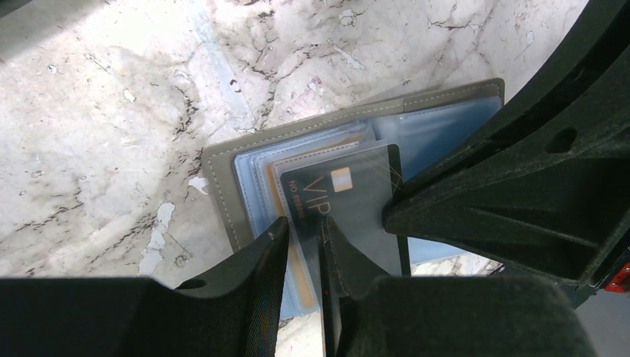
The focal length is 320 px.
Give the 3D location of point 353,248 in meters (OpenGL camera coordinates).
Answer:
(0.011, -0.021, -0.101)

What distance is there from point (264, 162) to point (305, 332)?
113 mm

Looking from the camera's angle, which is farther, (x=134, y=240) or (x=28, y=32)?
(x=134, y=240)

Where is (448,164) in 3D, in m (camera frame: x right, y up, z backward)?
(0.057, 0.008, -0.141)

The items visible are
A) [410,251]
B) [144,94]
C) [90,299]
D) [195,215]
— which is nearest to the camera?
[90,299]

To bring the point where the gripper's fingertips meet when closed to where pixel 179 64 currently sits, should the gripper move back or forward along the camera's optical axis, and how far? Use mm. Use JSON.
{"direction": "back", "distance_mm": 23}

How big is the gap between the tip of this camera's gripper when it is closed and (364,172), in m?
0.037

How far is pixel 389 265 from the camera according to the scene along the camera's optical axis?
17.3 cm

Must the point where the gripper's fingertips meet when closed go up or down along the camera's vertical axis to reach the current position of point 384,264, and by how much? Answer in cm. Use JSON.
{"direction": "down", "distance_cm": 2.5}

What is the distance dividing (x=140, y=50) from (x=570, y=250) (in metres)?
0.184

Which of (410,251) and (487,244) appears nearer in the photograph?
(487,244)

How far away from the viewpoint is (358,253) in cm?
9.6

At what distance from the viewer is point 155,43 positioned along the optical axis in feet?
0.396

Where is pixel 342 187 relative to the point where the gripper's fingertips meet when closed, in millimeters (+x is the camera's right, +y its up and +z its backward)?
(19, 16, -1)

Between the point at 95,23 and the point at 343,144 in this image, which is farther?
the point at 343,144

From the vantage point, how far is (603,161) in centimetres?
10.4

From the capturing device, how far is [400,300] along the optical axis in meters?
0.032

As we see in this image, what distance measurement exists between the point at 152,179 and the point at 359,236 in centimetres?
9.8

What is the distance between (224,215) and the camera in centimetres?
15.1

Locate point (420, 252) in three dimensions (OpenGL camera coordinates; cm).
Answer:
(6.0, -4.1, -18.8)

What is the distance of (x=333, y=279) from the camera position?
0.076 m

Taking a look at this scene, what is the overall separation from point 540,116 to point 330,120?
87 mm

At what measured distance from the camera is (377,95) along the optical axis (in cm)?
16.6

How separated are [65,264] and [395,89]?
17.0cm

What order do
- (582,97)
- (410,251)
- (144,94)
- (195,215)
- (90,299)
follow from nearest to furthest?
(90,299) → (582,97) → (144,94) → (195,215) → (410,251)

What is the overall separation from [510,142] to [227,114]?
11.7 cm

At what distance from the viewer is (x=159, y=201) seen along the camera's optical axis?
138 millimetres
